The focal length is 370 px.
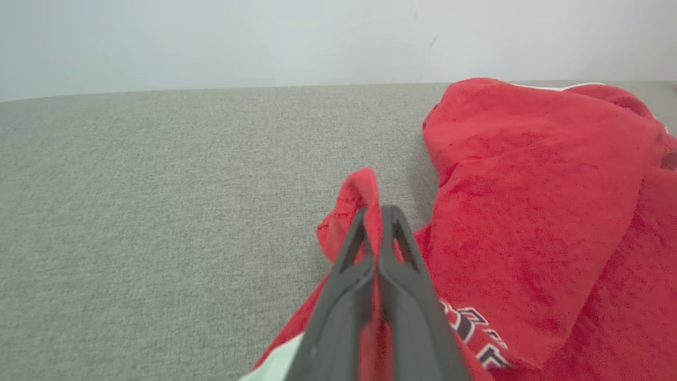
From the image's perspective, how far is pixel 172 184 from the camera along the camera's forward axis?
0.25 meters

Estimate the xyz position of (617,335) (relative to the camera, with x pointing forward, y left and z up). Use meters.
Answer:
(0.145, -0.124, -0.064)

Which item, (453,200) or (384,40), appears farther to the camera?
(384,40)

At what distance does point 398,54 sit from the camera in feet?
1.82

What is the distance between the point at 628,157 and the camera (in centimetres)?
16.0

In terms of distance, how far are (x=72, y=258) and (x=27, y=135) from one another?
175 millimetres

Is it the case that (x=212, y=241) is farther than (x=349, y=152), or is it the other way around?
(x=349, y=152)

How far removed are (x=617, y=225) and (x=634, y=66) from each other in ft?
2.22

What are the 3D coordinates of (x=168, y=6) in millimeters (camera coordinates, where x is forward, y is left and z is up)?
(482, 215, 234)

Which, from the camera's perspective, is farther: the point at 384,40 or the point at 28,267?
the point at 384,40

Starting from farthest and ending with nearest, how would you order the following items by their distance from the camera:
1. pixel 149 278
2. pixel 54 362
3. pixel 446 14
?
1. pixel 446 14
2. pixel 149 278
3. pixel 54 362

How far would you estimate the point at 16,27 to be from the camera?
472 mm

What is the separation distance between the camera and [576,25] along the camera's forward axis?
56.1 cm

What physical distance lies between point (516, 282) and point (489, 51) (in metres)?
0.52

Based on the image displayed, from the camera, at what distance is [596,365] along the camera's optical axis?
0.468 ft

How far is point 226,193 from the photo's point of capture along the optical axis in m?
0.24

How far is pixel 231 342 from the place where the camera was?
0.545 ft

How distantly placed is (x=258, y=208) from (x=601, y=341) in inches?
7.67

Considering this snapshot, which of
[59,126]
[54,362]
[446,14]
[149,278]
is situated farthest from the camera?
[446,14]

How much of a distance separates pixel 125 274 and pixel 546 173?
0.722 ft

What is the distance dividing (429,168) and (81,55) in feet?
1.63

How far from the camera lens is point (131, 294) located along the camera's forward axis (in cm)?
18.3

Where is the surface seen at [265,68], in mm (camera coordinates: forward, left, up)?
(544, 105, 177)
